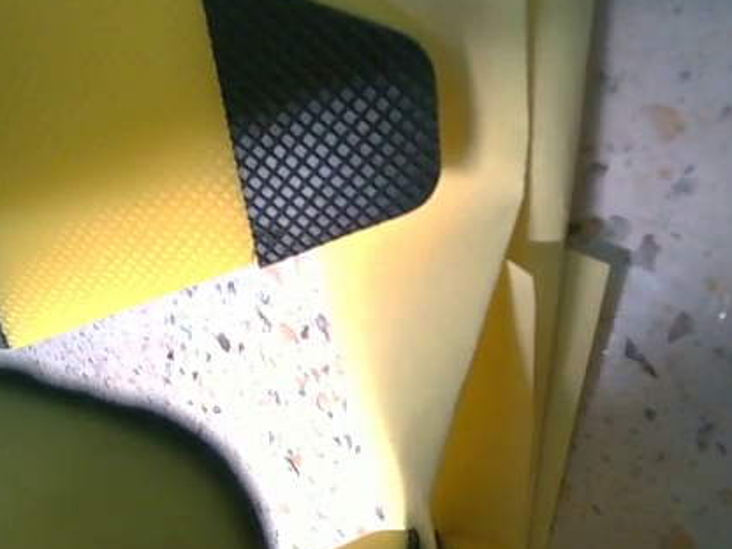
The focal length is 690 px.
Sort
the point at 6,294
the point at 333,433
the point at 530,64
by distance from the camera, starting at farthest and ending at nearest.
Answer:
1. the point at 333,433
2. the point at 6,294
3. the point at 530,64

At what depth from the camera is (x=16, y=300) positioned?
0.082 meters

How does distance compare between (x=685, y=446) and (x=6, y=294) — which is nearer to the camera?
(x=685, y=446)

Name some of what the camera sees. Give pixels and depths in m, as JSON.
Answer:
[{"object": "sheet", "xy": [479, 234], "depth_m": 0.069}]

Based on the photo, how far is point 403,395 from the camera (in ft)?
0.282

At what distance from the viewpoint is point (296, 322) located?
0.104 metres

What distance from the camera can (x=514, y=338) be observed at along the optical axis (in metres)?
0.070

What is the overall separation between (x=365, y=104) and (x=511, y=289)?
0.023m

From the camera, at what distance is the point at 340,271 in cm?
9.0

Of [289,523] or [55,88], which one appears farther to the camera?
[289,523]

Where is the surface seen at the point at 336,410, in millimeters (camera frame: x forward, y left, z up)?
(102, 4, -20)

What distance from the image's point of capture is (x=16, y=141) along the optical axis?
2.75 inches

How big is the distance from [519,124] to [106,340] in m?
0.130

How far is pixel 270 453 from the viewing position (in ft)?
0.395

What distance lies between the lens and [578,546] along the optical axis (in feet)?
0.242

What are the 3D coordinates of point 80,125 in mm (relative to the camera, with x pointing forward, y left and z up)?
(68, 27, 14)

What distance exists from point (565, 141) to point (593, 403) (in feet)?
0.087

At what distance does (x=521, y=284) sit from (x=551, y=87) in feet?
0.061
